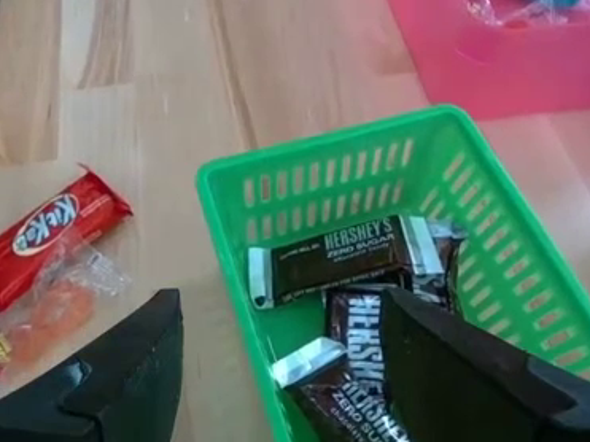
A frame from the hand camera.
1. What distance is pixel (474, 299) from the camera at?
Roughly 224 millimetres
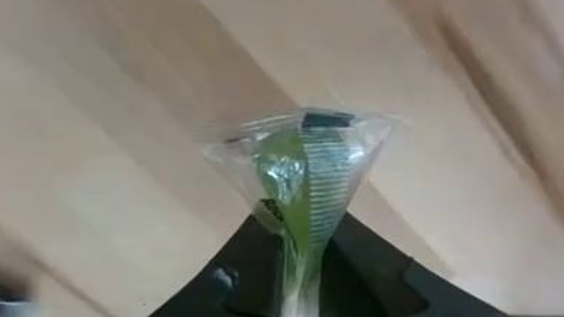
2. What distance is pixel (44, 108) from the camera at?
Roughly 124 millimetres
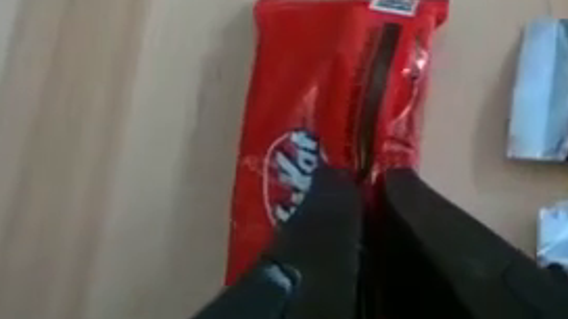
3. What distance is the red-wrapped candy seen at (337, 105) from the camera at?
Roughly 117 millimetres
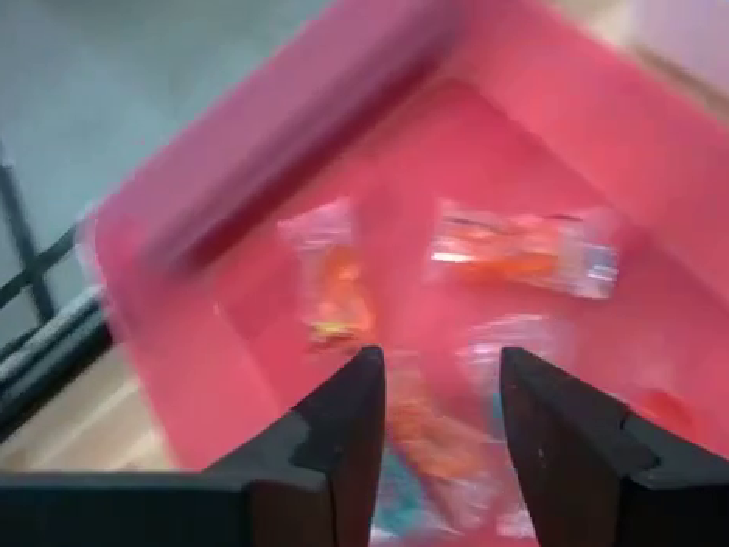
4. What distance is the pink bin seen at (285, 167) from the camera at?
Roughly 246 millimetres
